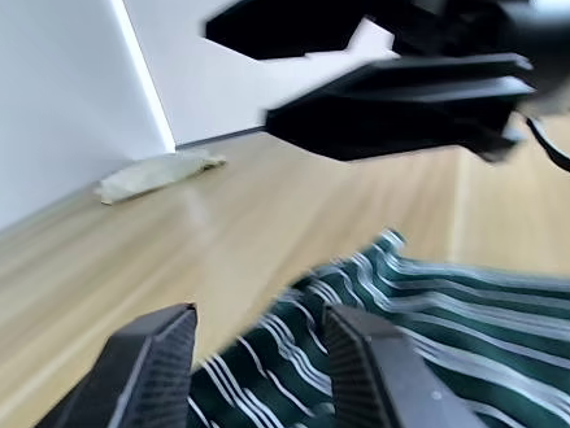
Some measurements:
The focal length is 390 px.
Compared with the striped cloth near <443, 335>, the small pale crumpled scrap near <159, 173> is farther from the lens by 468mm.
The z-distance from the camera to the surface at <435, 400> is 61mm.
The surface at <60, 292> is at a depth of 382mm.
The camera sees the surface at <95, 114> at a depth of 856mm.
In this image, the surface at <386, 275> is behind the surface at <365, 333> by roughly 185mm.
